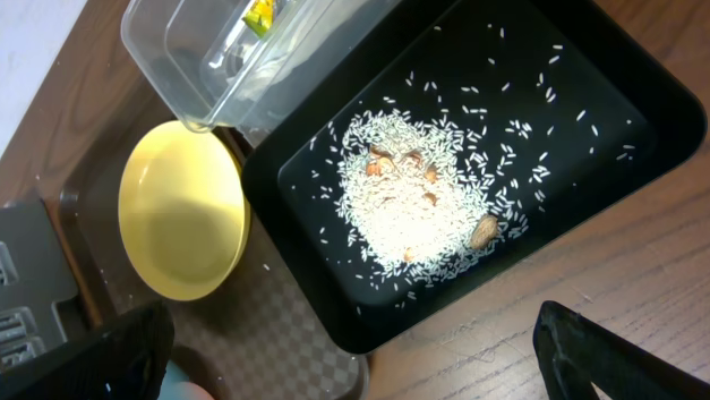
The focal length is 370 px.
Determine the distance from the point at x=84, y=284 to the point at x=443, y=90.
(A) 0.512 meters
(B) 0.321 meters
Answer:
A
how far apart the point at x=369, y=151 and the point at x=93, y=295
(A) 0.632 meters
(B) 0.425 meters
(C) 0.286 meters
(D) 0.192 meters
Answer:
B
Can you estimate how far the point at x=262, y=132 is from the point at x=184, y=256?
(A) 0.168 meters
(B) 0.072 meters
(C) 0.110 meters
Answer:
A
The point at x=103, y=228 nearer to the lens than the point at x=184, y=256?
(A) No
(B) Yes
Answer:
A
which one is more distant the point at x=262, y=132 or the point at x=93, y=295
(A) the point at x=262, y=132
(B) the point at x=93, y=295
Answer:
B
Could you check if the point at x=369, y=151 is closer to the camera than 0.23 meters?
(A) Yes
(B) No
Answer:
B
